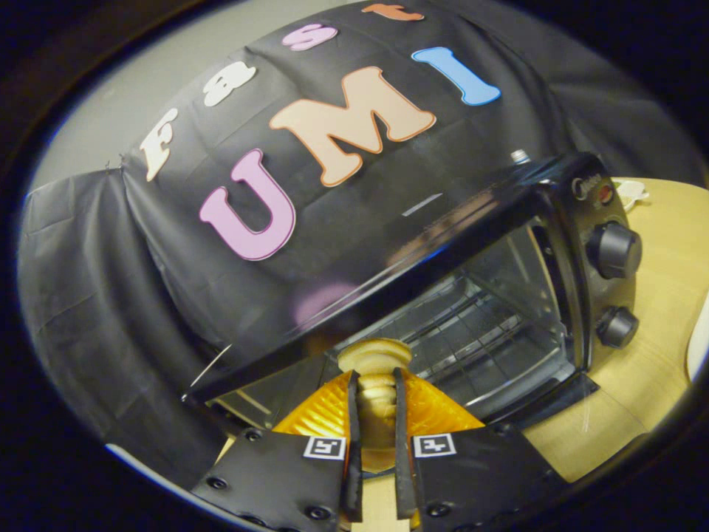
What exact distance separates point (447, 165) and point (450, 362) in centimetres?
52.3

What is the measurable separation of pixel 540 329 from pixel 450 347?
111mm

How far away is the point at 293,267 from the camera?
65.5 cm

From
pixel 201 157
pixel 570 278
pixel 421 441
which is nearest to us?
pixel 421 441

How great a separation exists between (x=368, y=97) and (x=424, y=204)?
0.37 metres

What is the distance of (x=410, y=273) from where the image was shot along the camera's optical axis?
0.10 meters

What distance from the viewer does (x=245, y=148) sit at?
569mm

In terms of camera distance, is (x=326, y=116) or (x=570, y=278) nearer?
(x=570, y=278)

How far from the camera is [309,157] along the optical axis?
1.832ft

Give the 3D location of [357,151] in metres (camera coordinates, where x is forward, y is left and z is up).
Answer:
(0.541, 0.000, 0.328)

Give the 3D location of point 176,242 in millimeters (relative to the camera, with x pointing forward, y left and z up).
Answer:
(680, 630, 101)

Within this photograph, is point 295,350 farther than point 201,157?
No

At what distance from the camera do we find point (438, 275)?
0.10 metres

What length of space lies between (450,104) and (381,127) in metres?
0.21

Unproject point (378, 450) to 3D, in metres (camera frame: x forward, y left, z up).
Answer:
(0.068, -0.007, -0.084)

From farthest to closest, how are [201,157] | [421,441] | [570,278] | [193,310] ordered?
[193,310] → [201,157] → [570,278] → [421,441]

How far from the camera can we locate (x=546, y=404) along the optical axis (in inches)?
4.65

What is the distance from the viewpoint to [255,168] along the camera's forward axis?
0.58m

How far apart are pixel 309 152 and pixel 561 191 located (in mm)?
598

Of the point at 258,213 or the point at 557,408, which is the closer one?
the point at 557,408

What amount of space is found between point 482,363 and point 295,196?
581mm

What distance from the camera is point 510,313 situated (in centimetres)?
22.1

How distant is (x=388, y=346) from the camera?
0.463 ft
